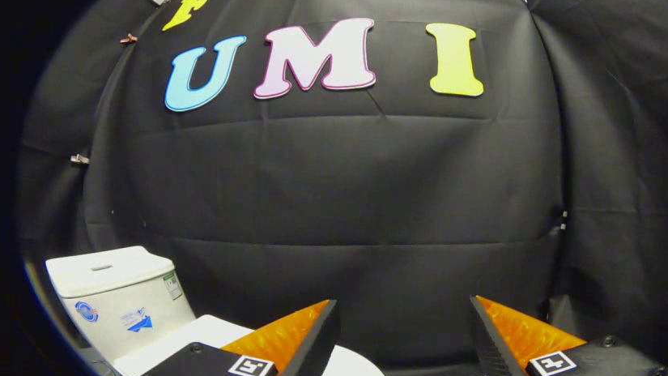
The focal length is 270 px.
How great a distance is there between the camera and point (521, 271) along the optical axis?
0.61 meters

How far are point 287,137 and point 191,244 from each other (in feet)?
1.57

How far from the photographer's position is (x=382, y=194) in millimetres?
673

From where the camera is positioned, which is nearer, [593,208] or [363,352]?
[593,208]

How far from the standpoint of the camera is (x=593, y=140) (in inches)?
17.93

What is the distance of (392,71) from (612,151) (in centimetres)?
67.8

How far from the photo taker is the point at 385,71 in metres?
0.70

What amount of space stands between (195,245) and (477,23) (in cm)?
124.3

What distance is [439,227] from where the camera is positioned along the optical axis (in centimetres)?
64.5

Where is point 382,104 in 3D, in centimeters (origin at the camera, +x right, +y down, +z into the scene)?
(12.4, -26.7, 69.3)

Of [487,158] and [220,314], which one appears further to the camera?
[220,314]

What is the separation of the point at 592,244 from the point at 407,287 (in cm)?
55.4

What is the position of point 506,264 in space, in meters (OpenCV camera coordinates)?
(0.481, 0.258, 0.613)

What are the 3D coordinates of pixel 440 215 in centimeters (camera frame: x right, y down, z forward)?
(27.6, 8.4, 64.7)

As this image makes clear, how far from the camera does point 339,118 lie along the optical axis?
707 mm

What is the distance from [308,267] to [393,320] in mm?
292

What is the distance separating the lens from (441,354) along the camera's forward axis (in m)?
0.62

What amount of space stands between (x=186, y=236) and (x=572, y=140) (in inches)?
48.66

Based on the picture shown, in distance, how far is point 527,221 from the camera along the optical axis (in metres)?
0.61

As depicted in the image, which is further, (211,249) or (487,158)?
(211,249)

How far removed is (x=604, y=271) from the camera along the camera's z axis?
1.262ft
